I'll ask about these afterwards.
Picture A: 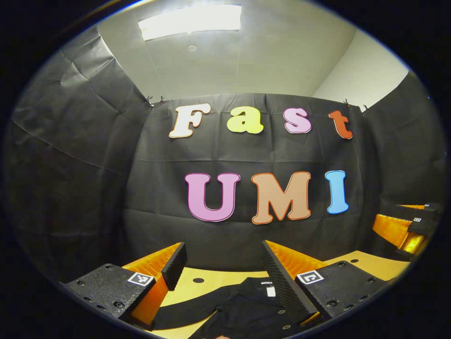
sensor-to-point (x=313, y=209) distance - 0.662 m.
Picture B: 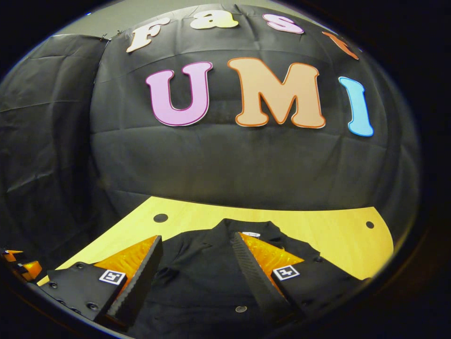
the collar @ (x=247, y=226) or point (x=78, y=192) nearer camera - The collar @ (x=247, y=226).
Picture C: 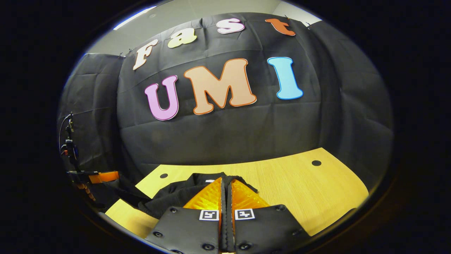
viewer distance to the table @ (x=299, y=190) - 0.320 m.
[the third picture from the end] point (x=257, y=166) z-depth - 0.781 m.
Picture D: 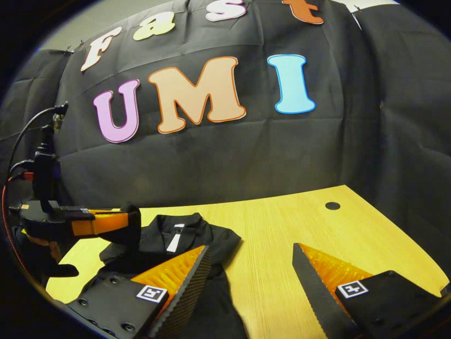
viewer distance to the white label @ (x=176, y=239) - 0.490 m.
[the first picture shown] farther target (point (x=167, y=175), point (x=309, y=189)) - Point (x=167, y=175).
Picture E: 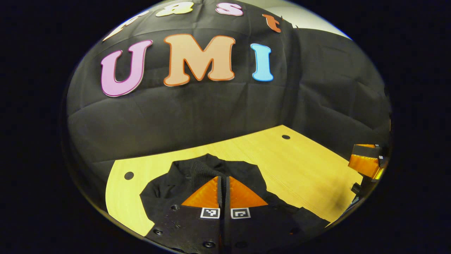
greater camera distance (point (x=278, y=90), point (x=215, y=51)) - Point (x=278, y=90).
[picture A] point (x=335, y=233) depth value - 0.594 m.
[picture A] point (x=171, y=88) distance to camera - 2.119 m.
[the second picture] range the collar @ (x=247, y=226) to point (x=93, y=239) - 0.967 m.
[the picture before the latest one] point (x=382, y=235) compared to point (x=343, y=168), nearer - Point (x=382, y=235).
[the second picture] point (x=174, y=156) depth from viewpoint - 0.627 m.
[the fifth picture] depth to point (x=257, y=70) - 0.495 m.
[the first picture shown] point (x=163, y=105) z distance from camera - 1.105 m.
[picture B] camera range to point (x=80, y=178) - 0.589 m.
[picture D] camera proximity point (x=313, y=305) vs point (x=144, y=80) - Point (x=313, y=305).
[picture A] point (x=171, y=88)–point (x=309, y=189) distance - 2.635 m.
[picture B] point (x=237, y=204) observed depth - 0.644 m.
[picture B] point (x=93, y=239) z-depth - 0.617 m.
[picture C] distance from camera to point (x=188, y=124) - 0.667 m.
